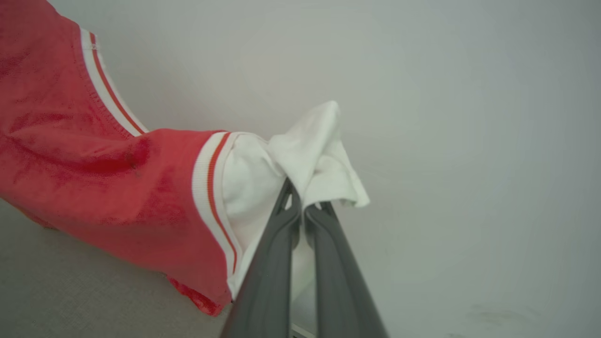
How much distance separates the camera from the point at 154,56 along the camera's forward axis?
309 millimetres

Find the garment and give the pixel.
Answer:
[109, 188]

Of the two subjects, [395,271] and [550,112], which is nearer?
[550,112]

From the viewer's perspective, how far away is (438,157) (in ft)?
0.916

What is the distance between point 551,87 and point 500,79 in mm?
50

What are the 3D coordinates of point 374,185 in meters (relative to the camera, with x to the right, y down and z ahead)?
(0.105, 0.027, 0.320)

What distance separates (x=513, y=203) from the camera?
0.283 meters

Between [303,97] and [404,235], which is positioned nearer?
[303,97]

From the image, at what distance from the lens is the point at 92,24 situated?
1.014ft

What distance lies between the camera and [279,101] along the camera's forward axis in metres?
0.296

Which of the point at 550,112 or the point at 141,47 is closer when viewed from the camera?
the point at 550,112

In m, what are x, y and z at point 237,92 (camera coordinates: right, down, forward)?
(-0.083, -0.098, 0.305)

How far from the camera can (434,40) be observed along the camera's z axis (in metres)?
0.225

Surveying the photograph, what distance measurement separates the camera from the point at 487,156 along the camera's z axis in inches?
10.40

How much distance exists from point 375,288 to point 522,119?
1.158 feet

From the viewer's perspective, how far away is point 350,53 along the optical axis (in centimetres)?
24.9

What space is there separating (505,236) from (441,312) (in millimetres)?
203

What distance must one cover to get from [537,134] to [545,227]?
14.2 centimetres
